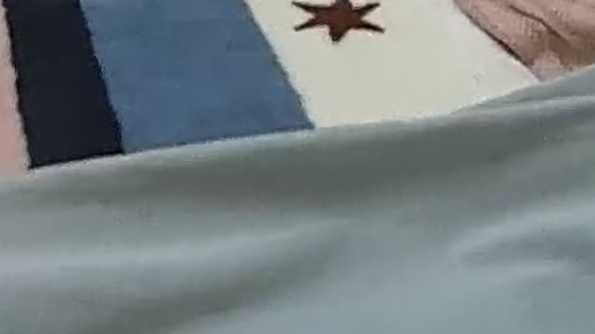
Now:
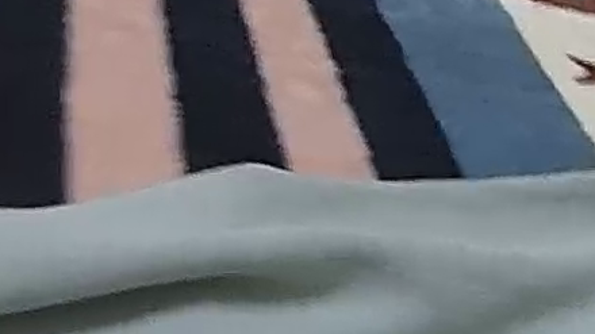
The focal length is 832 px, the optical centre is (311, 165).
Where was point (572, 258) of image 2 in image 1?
[194, 250]
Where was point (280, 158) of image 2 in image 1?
out of view
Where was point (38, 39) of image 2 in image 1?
out of view
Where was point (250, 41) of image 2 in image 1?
out of view
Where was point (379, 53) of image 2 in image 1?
[68, 45]
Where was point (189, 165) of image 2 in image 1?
out of view
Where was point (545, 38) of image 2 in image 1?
out of view
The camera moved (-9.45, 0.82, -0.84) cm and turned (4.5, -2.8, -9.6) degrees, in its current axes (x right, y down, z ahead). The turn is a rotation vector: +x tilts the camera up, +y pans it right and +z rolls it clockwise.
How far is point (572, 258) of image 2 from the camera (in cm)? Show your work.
Match in image 1: (194, 250)
Lens distortion: too large to triangulate
Estimated depth ≈ 21.6 cm
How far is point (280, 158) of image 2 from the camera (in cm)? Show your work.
Match in image 1: out of view, so can't triangulate
Estimated depth ≈ 24.7 cm
